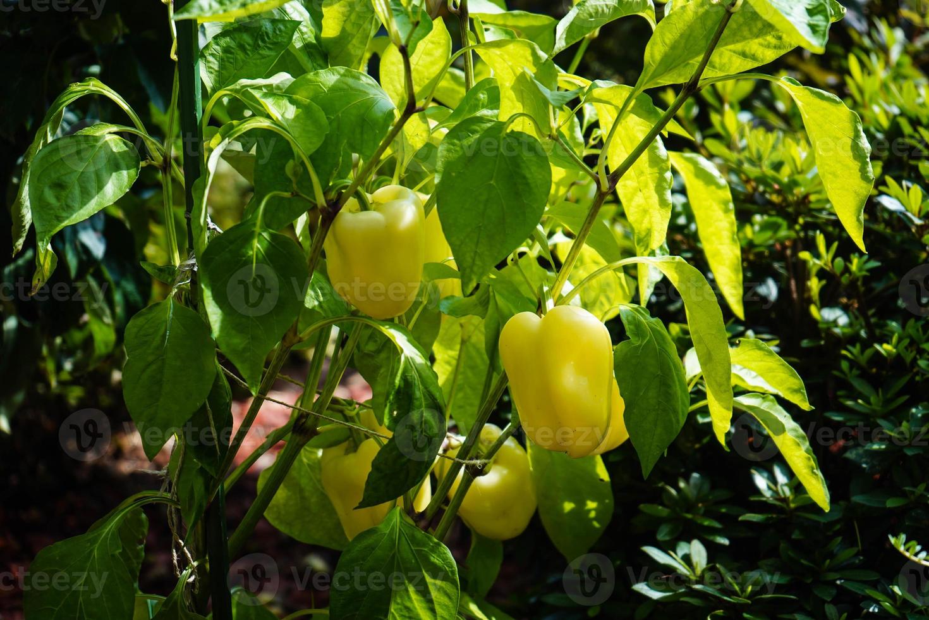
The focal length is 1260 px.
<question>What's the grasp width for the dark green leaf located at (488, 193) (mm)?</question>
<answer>~63 mm</answer>
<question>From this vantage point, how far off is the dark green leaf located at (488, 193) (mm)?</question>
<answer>~716 mm</answer>
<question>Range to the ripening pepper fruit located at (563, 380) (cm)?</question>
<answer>~76.0 cm</answer>
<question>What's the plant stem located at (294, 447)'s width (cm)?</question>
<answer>~1.0 cm</answer>
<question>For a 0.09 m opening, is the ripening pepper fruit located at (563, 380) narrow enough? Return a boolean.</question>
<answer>True</answer>
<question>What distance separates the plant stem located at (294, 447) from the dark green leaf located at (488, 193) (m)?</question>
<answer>~0.244 m</answer>
